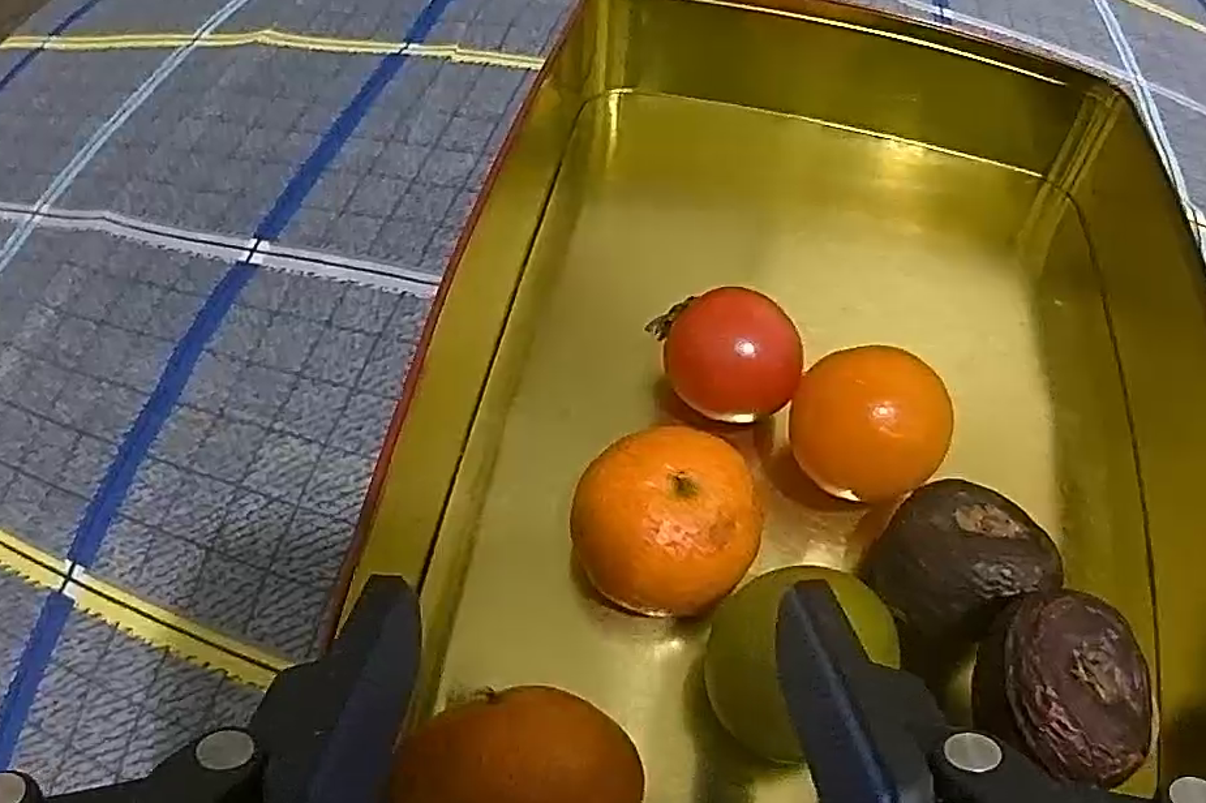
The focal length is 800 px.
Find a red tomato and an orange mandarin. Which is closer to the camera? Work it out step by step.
Red tomato: at (732, 353), depth ≈ 17.1 cm
Orange mandarin: at (520, 784), depth ≈ 11.2 cm
Compare the depths: 11.2 < 17.1
Closer: orange mandarin
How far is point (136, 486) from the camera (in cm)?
17.8
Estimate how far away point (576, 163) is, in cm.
23.4
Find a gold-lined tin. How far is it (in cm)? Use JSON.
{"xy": [853, 181], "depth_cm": 23.9}
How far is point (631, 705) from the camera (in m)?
0.153
